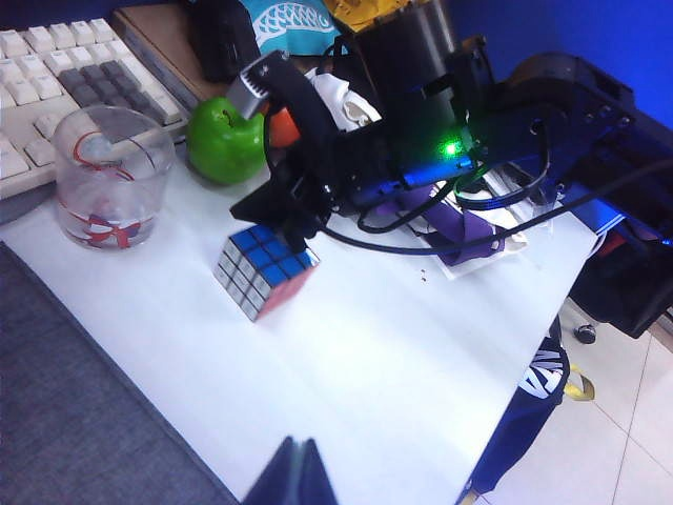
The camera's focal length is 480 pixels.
In the approach direction, what's the distance between the fingertips and the cube?
0.255 m
How far ahead along the tool axis is the apple seen at column 225, row 142 from the TCP?
0.366 m
Do I correct left or right to get aligned with the cube?
Left
Is the apple seen at column 225, row 142 located on the left relative to the gripper in this image? Write 1 for yes and 0 for no.
1
